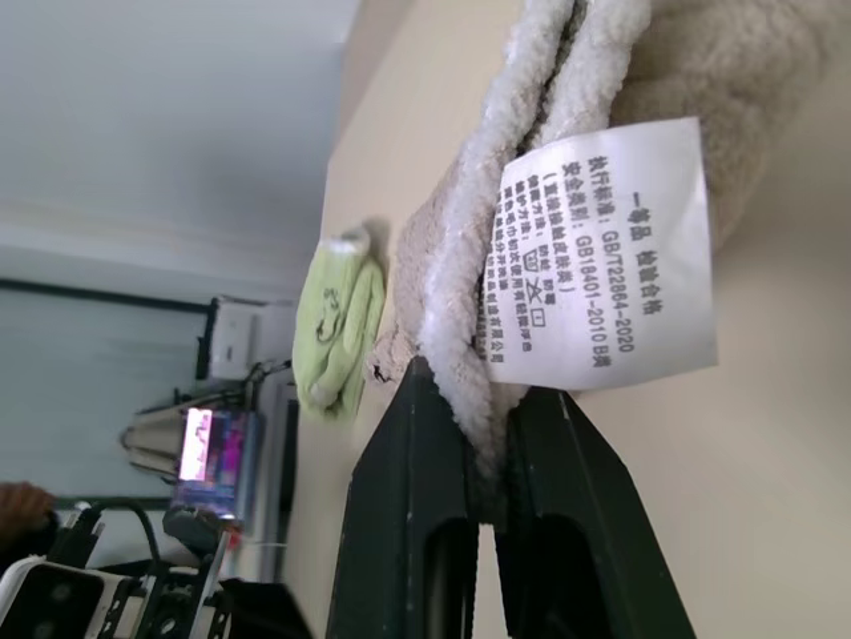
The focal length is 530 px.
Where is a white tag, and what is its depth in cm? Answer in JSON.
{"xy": [599, 285], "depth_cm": 6.0}
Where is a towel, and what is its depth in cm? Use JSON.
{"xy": [341, 305], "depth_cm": 44.1}
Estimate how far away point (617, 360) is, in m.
0.061
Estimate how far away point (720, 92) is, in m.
0.075
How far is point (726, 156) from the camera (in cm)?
7.5
